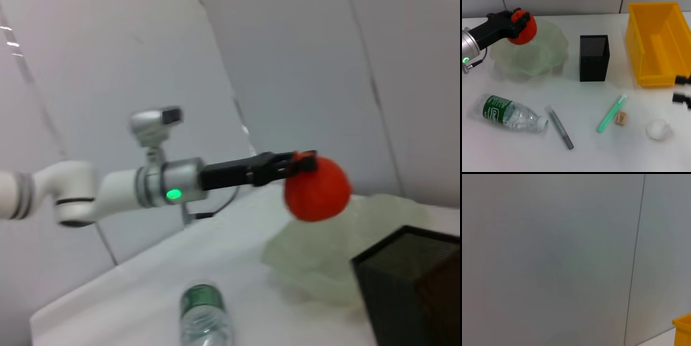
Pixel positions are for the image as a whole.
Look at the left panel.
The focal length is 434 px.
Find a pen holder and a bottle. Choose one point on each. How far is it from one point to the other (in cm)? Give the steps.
Pen holder: at (410, 281), depth ≈ 33.4 cm
Bottle: at (205, 325), depth ≈ 51.1 cm
Gap in the image plane ≈ 19.2 cm
Depth gap = 51.1 − 33.4 = 17.7 cm
Distance = √(gap in the image plane² + depth gap²) = √(19.2² + 17.7²) = 26.1 cm
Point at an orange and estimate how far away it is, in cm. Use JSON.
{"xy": [317, 190], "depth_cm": 50.3}
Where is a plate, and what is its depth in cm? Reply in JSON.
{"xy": [338, 246], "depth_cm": 63.5}
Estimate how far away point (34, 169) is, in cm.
85.2
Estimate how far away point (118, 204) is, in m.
0.569
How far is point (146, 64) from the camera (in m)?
0.955
